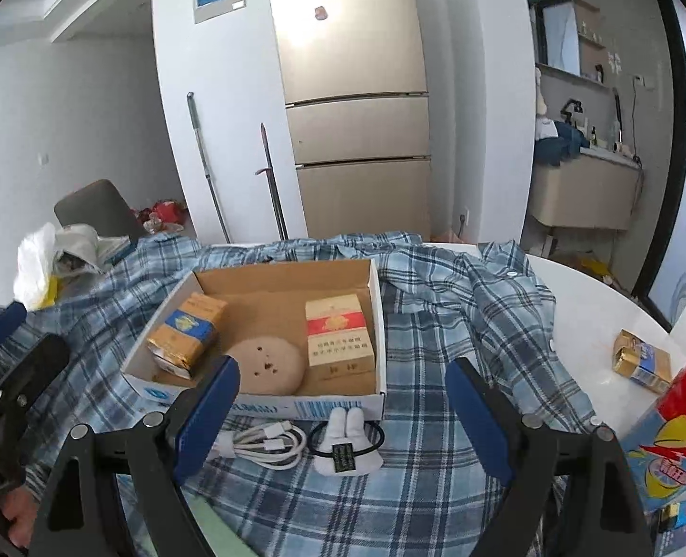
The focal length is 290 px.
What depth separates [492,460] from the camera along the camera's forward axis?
0.204 feet

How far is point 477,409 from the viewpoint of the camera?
0.261ft

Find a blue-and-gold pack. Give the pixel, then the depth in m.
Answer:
[186,331], 0.259 m

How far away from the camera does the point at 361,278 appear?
351mm

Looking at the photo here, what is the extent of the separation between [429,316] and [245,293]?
23.1 cm

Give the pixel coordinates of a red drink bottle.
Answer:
(674, 429)

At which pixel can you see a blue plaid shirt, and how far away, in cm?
[436, 343], 27.4 cm

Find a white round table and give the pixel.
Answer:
(593, 305)

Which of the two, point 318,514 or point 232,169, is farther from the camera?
point 232,169

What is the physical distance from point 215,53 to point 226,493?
6.095 feet

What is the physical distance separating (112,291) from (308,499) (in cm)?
42.4

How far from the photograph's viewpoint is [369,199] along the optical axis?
112.8 cm

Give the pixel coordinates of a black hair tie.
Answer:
(348,448)

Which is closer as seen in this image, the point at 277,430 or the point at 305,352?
the point at 277,430

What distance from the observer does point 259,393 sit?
22.3 cm

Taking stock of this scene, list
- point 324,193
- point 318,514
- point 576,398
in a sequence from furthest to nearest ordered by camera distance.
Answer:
1. point 324,193
2. point 576,398
3. point 318,514

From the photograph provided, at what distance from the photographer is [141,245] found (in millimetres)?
459

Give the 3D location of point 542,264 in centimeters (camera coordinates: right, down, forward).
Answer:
(30.1, -2.2, 36.8)

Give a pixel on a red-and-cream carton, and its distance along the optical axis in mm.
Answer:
(339,336), 263 mm

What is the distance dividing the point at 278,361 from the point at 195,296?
132 millimetres

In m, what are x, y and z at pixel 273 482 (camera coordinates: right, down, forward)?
(-0.051, 0.150, 0.173)

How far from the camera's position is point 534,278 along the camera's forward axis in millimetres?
280

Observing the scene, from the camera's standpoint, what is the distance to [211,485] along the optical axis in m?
0.166
